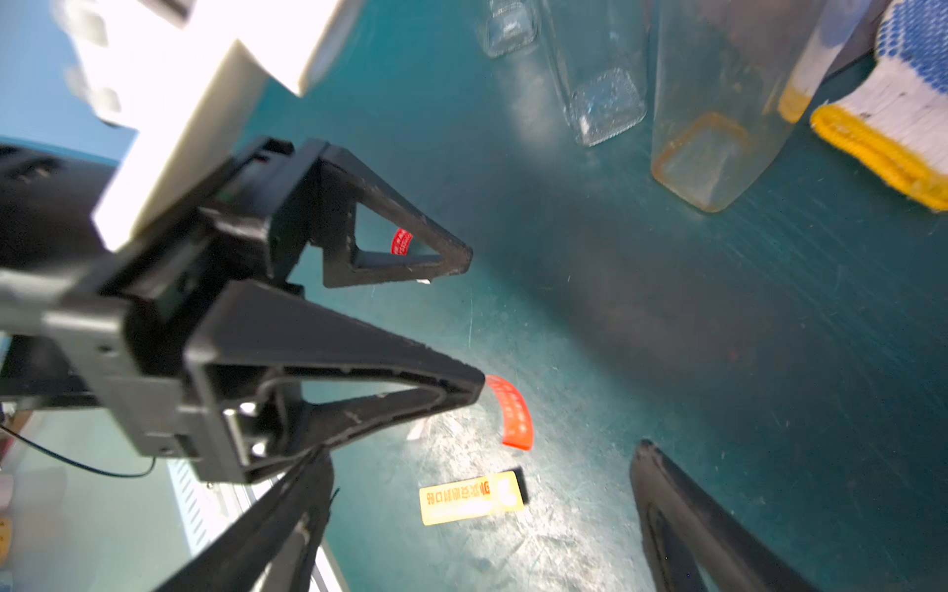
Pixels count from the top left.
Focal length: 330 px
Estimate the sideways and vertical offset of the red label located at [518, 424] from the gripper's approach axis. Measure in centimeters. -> You'd move 2.9 cm to the right and 9.9 cm down.
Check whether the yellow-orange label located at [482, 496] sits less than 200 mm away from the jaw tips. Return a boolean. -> true
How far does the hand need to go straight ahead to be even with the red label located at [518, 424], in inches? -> 3.9 in.
